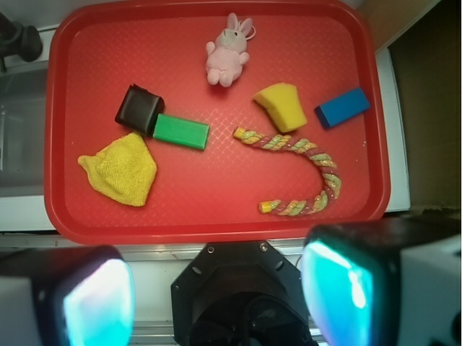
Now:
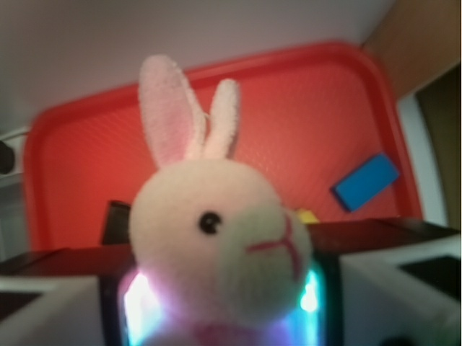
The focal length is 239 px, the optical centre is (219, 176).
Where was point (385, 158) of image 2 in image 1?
[361, 91]
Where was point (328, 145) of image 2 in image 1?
[318, 76]
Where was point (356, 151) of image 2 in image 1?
[339, 86]
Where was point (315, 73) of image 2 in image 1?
[316, 21]
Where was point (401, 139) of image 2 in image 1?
[375, 79]
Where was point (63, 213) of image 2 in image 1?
[83, 97]
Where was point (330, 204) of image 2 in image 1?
[314, 122]
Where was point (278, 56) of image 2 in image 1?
[288, 1]
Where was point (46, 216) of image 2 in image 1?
[66, 98]
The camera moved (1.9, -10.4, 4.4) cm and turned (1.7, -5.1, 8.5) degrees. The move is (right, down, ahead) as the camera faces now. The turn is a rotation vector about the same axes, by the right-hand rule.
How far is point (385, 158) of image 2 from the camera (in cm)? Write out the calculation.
In image 1: (361, 91)
Lens distortion: too large to triangulate
Depth: about 22.3 cm
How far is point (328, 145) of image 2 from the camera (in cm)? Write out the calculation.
In image 1: (318, 76)
Lens distortion: small
Without the rotation = (318, 76) rotated by (-1.7, 5.1, -8.5) degrees = (326, 65)
Parallax in y = 65 - 145 = -80 px
Pixels from centre = 65 - 176 = -111 px
Depth = (focal length * move down - pixels from centre * move ahead) / parallax = (239 * (-10.4) - (-111) * 4.4) / (-80) = (-2485.6 - (-488.4)) / (-80) = -1997.2 / (-80) = 25.0 cm
